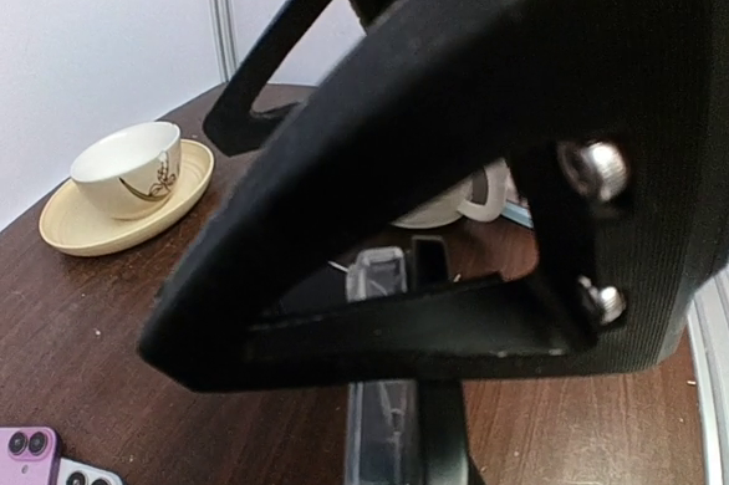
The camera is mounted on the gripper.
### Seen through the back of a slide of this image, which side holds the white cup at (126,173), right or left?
right

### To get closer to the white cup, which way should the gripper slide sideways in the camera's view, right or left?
left

